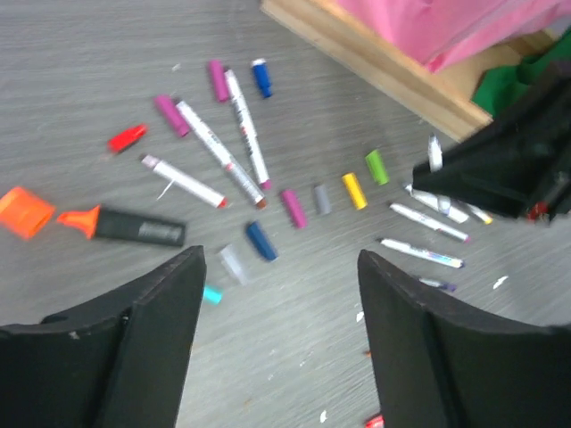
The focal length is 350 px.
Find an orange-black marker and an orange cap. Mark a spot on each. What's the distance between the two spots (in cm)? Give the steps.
Orange-black marker: at (103, 222), depth ≈ 28.2 cm
Orange cap: at (24, 213), depth ≈ 26.3 cm
Gap across the image ≈ 5.2 cm
Depth gap = 28.2 − 26.3 = 1.9 cm
Total distance = √(gap across the image² + depth gap²) = √(5.2² + 1.9²) = 5.5 cm
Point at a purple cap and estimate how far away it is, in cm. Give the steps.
Pixel: (163, 102)
Edge pixels: (159, 95), (185, 135)
Size in pixels = √((185 − 159)² + (135 − 95)²) = 48 px
Real size ≈ 4.3 cm
Depth = focal length × real size ÷ size in pixels = 350 × 4.3 ÷ 48 = 31.4 cm
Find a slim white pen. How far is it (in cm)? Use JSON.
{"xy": [393, 244], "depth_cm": 40.7}
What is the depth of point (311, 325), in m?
0.36
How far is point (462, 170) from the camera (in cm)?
25.6
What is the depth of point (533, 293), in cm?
50.2
